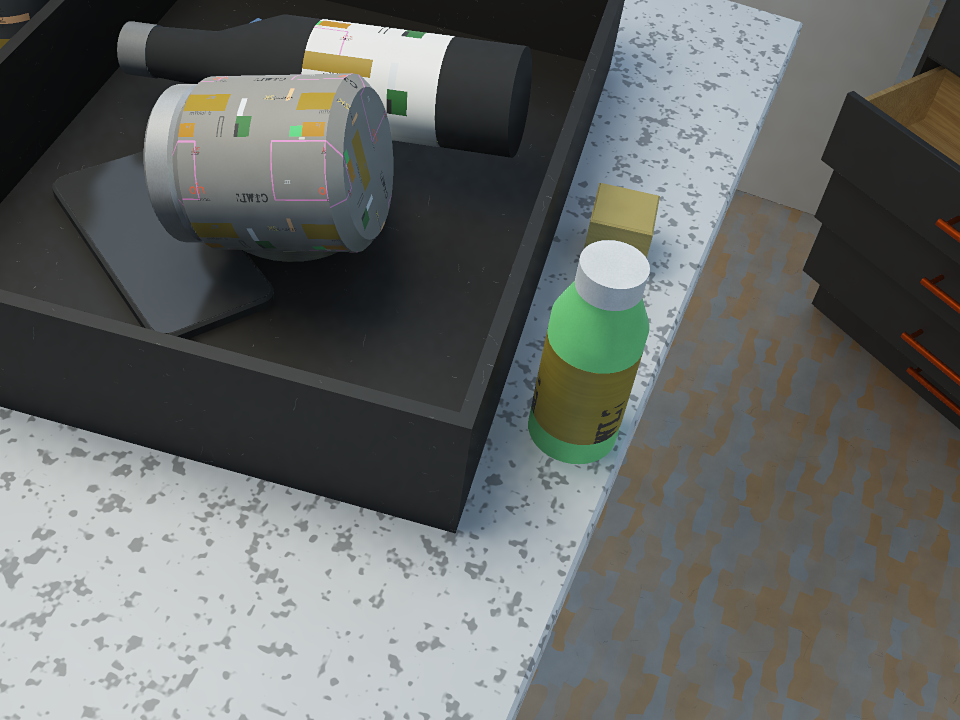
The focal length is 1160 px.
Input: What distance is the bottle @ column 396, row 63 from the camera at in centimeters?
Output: ~61.3 cm
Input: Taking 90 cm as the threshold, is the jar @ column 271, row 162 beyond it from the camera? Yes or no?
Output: No
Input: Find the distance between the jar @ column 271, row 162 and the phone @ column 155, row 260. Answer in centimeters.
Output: ~12.4 cm
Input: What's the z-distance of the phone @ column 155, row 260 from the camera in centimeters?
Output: ~60.3 cm
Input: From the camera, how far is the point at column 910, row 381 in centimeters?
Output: ~191.0 cm
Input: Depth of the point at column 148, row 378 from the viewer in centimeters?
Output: ~49.8 cm
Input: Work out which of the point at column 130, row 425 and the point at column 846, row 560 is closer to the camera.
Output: The point at column 130, row 425
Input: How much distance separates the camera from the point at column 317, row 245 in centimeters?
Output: ~53.9 cm
